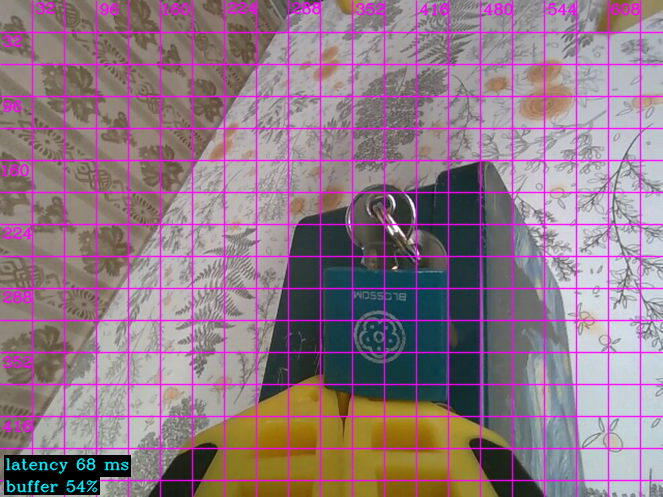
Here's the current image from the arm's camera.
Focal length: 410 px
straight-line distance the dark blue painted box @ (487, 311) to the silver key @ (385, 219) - 4.2 cm.
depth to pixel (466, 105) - 38.1 cm.
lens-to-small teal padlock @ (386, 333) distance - 7.8 cm.
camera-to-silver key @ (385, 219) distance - 9.1 cm.
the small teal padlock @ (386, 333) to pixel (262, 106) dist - 56.7 cm.
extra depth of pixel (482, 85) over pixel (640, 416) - 18.9 cm.
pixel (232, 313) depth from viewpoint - 37.8 cm.
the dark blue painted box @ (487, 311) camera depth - 10.8 cm.
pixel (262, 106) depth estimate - 58.9 cm.
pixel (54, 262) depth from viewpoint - 47.4 cm.
